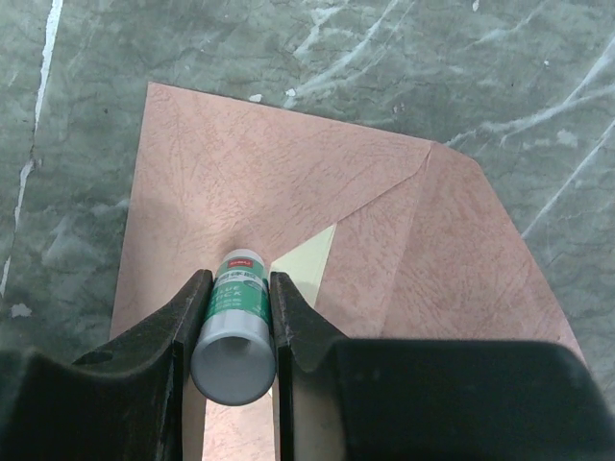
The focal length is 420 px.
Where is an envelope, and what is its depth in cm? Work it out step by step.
Location: (260, 177)
Edges: (129, 209), (513, 226)
Size in pixels = √((513 − 129)² + (226 − 209)²) = 384 px
Actual size ≈ 15.5 cm
Distance from the camera = focal length × actual size ÷ size in pixels = 420 × 15.5 ÷ 384 = 17.0 cm
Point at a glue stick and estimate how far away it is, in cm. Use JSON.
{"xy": [232, 357], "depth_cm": 9.6}
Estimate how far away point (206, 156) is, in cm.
16.2
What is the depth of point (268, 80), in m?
0.158
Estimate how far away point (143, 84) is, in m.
0.158
